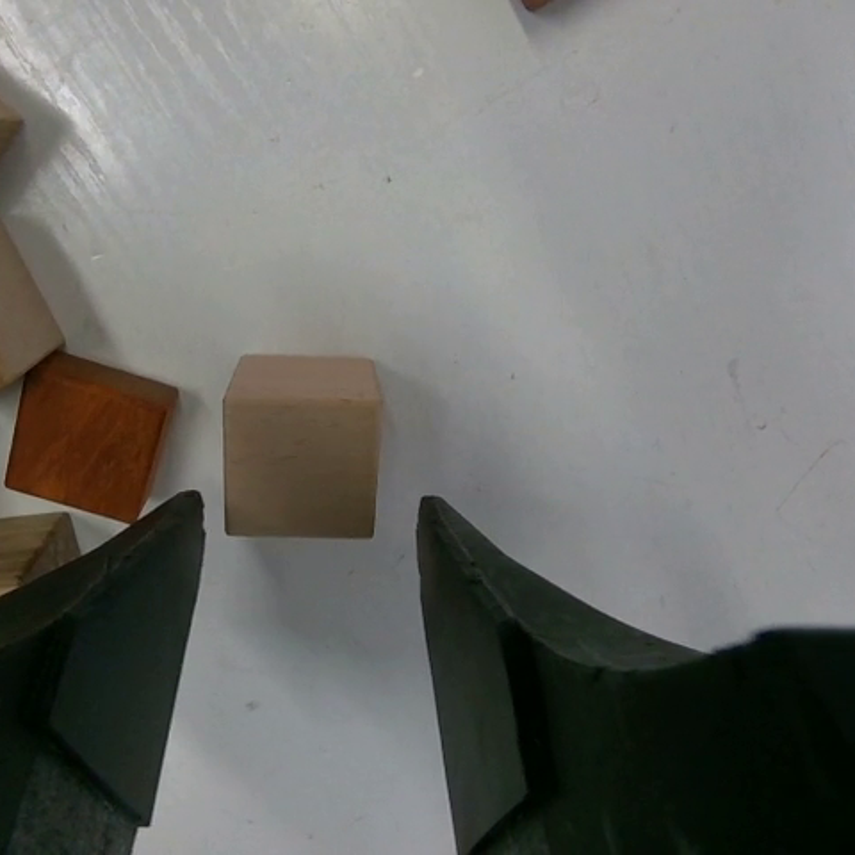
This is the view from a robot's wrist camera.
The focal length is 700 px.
After swapping the positions of the orange-brown cube located at (91, 437) and the tan cube located at (303, 444) in an editor, which side of the tan cube located at (303, 444) is the orange-brown cube located at (91, 437) on, left or right? -> right
If the tan cube located at (303, 444) and the orange-brown cube located at (91, 437) were both pushed rightward across the camera's view, which of the tan cube located at (303, 444) or the orange-brown cube located at (91, 437) would be in the lead? -> the tan cube
